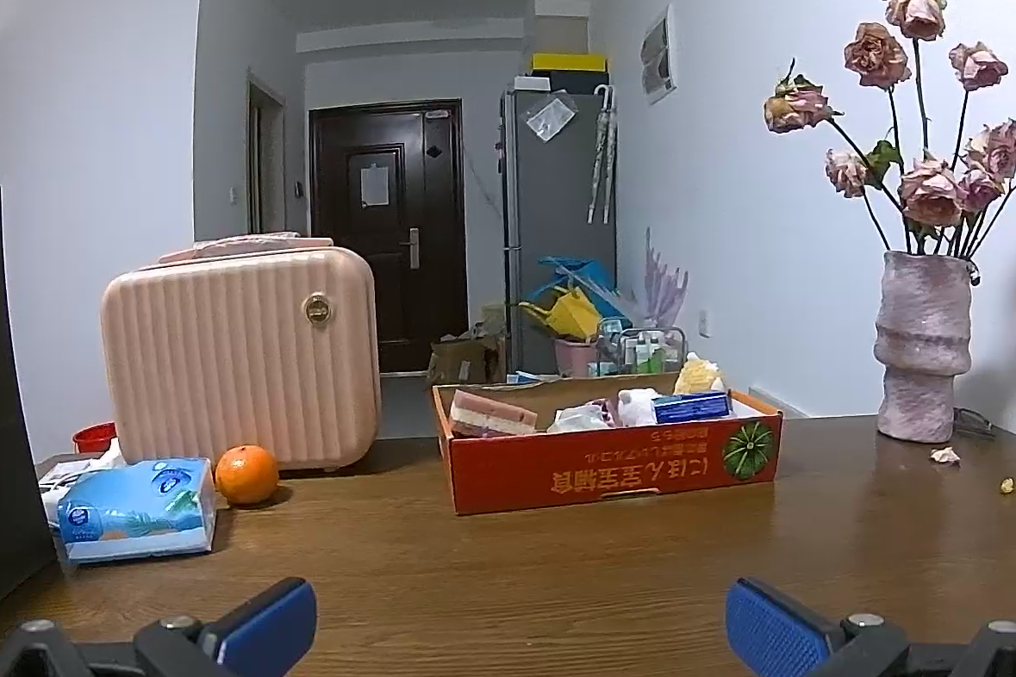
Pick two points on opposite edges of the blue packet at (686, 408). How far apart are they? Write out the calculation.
True size: about 7.9 cm
Endpoints: (655, 412), (732, 404)
Apparent size = sqrt((732 - 655)^2 + (412 - 404)^2) = 77 px
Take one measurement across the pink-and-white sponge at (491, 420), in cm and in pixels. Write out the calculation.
True size: about 7.9 cm
Endpoints: (448, 410), (536, 432)
Apparent size = sqrt((536 - 448)^2 + (432 - 410)^2) = 91 px
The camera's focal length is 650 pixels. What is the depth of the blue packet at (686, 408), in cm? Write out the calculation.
Distance from the camera = focal length * true size / apparent size = 650 * 7.9 / 77 = 66.7 cm
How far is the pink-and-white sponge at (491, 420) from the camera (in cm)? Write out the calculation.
Distance from the camera = focal length * true size / apparent size = 650 * 7.9 / 91 = 56.4 cm
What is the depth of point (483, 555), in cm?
49.3
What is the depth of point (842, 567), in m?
0.45
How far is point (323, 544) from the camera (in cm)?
51.3
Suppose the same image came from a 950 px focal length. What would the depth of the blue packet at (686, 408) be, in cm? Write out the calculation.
Distance from the camera = focal length * true size / apparent size = 950 * 7.9 / 77 = 97.5 cm
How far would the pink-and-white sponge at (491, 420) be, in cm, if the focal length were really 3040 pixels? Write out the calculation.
Distance from the camera = focal length * true size / apparent size = 3040 * 7.9 / 91 = 263.9 cm
